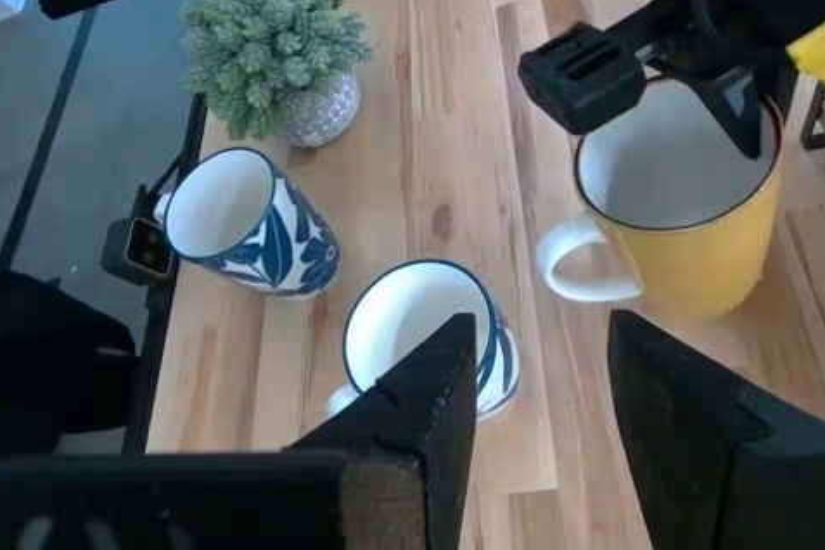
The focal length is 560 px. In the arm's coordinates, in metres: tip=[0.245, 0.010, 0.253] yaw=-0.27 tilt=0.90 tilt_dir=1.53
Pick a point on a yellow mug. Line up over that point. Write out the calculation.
Yellow mug: at (678, 198)
Where the gripper would land: (630, 479)
Offset right in the image ~ 0.047 m
Offset up in the image ~ 0.128 m
Image right, in the arm's axes = (cos(yaw), sin(yaw)) = (cos(-0.27), sin(-0.27)) = (0.964, -0.267)
Image up, in the arm's axes = (-sin(yaw), cos(yaw)) = (0.267, 0.964)
Move = offset right * image right + offset up * image up = 0.047 * (0.964, -0.267) + 0.128 * (0.267, 0.964) = (0.079, 0.111) m
Target = tip + move = (0.245, 0.010) + (0.079, 0.111) = (0.324, 0.121) m
Distance to move = sqrt(0.079**2 + 0.111**2) = 0.136 m
Lined up already (within 0.02 m)? 0.136 >= 0.02, so no
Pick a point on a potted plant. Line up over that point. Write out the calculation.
Potted plant: at (275, 45)
Where the gripper would land: (630, 479)
Offset right in the image ~ -0.221 m
Offset up in the image ~ 0.299 m
Image right, in the arm's axes = (cos(yaw), sin(yaw)) = (cos(-0.27), sin(-0.27)) = (0.964, -0.267)
Image up, in the arm's axes = (-sin(yaw), cos(yaw)) = (0.267, 0.964)
Move = offset right * image right + offset up * image up = -0.221 * (0.964, -0.267) + 0.299 * (0.267, 0.964) = (-0.133, 0.347) m
Target = tip + move = (0.245, 0.010) + (-0.133, 0.347) = (0.112, 0.357) m
Distance to move = sqrt((-0.133)**2 + 0.347**2) = 0.372 m
Lined up already (within 0.02 m)? 0.372 >= 0.02, so no
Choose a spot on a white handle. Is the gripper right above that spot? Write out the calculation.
White handle: at (578, 232)
Where the gripper would land: (630, 479)
Offset right in the image ~ -0.005 m
Offset up in the image ~ 0.102 m
Image right, in the arm's axes = (cos(yaw), sin(yaw)) = (cos(-0.27), sin(-0.27)) = (0.964, -0.267)
Image up, in the arm's axes = (-sin(yaw), cos(yaw)) = (0.267, 0.964)
Move = offset right * image right + offset up * image up = -0.005 * (0.964, -0.267) + 0.102 * (0.267, 0.964) = (0.022, 0.100) m
Target = tip + move = (0.245, 0.010) + (0.022, 0.100) = (0.267, 0.110) m
Distance to move = sqrt(0.022**2 + 0.100**2) = 0.102 m
Lined up (within 0.02 m)? 0.102 >= 0.02, so no
